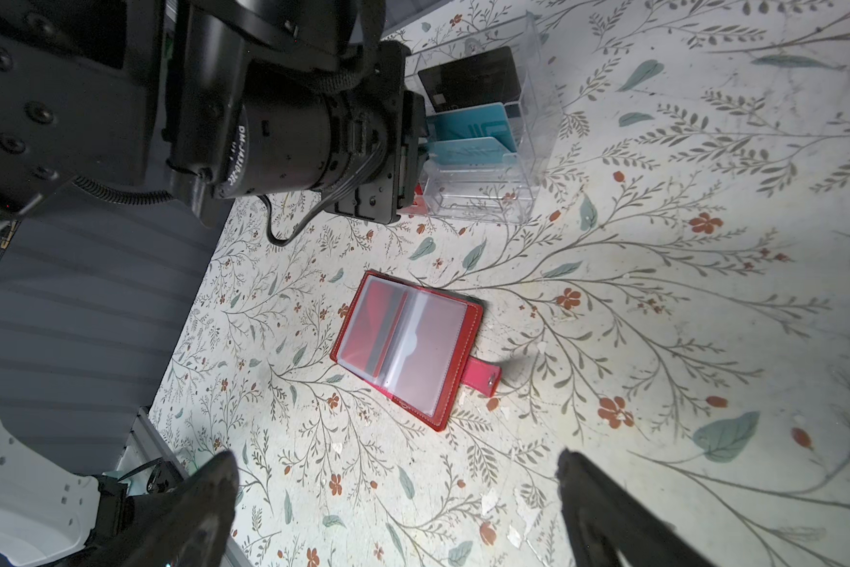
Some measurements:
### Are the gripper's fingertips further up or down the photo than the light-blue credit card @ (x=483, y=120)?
down

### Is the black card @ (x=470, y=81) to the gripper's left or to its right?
right

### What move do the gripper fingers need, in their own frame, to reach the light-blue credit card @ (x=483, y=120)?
right: 0.070 m / up: 0.080 m / forward: 0.226 m

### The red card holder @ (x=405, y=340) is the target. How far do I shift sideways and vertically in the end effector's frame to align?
right: 0.008 m / down: 0.098 m

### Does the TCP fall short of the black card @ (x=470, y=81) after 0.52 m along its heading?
no

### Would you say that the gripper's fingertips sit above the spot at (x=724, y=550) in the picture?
yes

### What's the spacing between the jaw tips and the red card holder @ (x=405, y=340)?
0.218 m

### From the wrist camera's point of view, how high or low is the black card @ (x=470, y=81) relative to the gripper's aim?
up: 0.105 m

